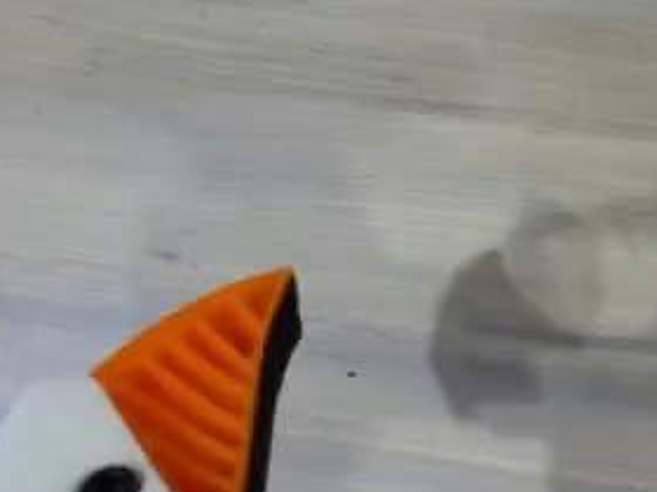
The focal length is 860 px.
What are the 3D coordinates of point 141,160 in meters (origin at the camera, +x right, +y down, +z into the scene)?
(-0.080, -0.038, 0.406)

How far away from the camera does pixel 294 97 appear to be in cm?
38.4

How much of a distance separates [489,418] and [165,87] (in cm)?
20.3

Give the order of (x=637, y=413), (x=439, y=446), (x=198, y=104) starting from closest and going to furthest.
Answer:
(x=637, y=413) < (x=439, y=446) < (x=198, y=104)

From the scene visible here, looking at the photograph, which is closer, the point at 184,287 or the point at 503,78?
the point at 503,78

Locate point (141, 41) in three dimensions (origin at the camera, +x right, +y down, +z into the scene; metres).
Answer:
(-0.079, -0.090, 0.405)

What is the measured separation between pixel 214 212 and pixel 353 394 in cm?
10.1

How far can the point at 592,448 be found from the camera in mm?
348

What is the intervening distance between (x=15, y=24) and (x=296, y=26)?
0.427 feet

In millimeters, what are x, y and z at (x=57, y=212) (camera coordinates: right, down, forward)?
(-118, -15, 419)

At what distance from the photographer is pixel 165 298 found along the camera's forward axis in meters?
0.405

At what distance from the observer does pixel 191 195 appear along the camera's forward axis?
0.400m

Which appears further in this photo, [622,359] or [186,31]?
[186,31]

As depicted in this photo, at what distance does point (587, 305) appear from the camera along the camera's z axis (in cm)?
34.7

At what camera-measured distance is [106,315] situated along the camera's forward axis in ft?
1.358

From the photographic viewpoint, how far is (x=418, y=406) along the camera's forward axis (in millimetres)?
371

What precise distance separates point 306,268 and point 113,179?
9.6 centimetres

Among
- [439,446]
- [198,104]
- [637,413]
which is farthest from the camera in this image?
[198,104]

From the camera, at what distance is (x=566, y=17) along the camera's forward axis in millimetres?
347

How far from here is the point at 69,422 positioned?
0.141 metres

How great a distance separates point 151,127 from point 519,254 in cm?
17.3

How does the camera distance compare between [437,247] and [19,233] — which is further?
[19,233]

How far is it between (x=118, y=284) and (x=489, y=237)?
169 mm
